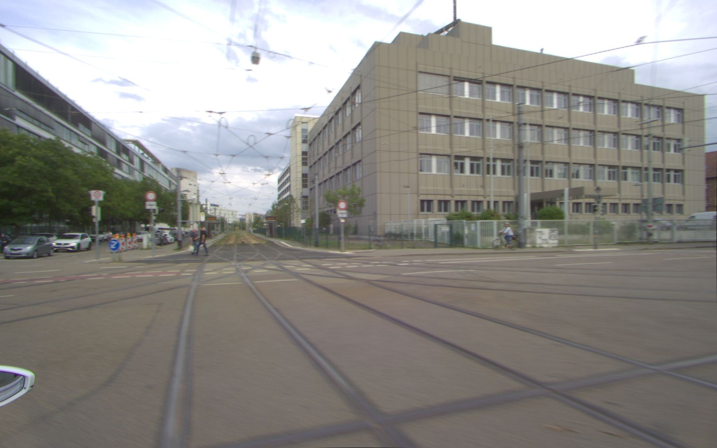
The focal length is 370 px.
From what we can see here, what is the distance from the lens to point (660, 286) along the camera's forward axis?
9.08 metres

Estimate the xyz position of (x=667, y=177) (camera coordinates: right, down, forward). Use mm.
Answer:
(48044, -8012, 57054)

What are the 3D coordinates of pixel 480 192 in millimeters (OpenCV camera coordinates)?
(15141, -4653, 45738)

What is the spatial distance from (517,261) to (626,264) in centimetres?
391

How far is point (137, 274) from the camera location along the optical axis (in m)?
12.9

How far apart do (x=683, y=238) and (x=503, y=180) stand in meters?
19.2

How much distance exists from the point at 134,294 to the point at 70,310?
1887mm

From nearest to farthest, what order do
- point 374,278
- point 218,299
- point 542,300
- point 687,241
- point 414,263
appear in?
point 542,300
point 218,299
point 374,278
point 414,263
point 687,241

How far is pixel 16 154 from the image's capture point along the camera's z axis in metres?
31.9

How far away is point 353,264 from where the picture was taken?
1577 centimetres

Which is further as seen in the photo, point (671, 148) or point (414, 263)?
point (671, 148)

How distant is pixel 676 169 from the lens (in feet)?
187

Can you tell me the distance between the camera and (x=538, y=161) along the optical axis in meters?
49.1

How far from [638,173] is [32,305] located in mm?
68996

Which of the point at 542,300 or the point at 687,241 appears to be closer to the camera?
the point at 542,300

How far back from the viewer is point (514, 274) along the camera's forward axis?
38.2 feet

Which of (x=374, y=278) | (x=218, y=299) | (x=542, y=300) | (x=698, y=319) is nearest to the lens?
(x=698, y=319)

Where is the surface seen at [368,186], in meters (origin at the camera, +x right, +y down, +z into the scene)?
(1.15, -5.09, 44.20)

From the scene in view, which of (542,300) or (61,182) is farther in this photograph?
(61,182)

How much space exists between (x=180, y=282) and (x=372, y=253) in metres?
13.2

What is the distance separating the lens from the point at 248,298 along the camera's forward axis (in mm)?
8073

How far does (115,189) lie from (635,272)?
5739 cm

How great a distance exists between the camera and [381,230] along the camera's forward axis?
41546 millimetres
